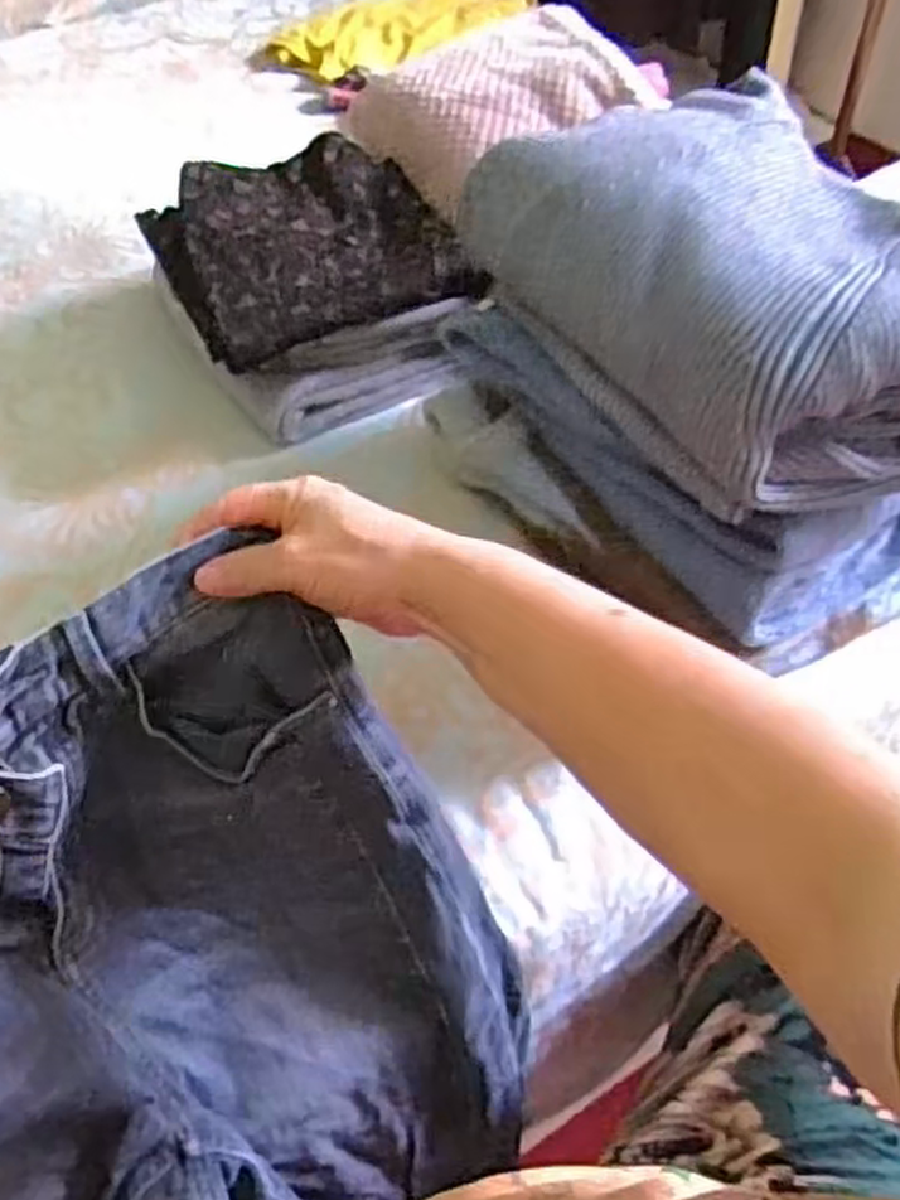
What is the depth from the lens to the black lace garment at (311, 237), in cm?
87.5
